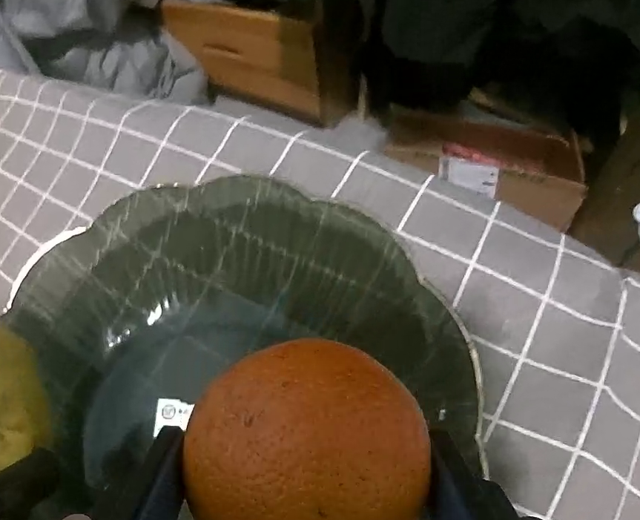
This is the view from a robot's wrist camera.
Prompt: Depth-wise, the point at 242,423 or the point at 154,20: which comes first?
Response: It's the point at 242,423.

Prompt: Work out how far the point at 561,277 is from the camera's viewpoint.
Response: Close to 0.206 m.

Prompt: Give the depth of the orange near 306,459 relative to the camera. Answer "skip" if you can't see it.
Response: Approximately 0.084 m.

